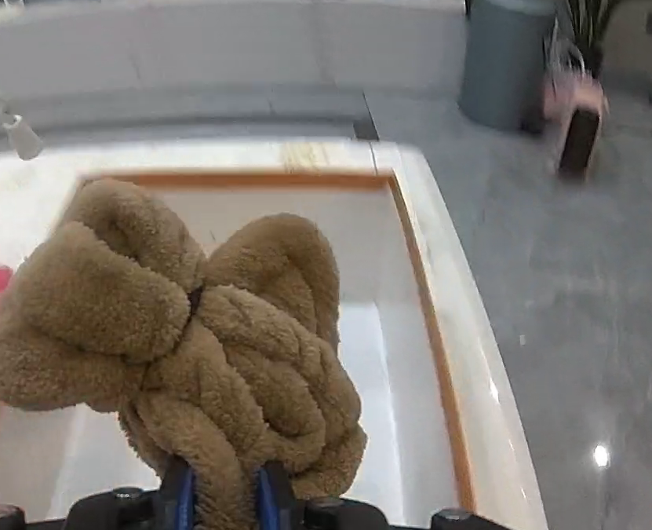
distance from the surface at (111, 32) to the surface at (154, 53) is roughly 0.5 feet
Relative to the camera, the surface at (85, 159) sits at a depth of 2.0 feet.
The surface at (559, 52) sits 5.3 feet from the camera.
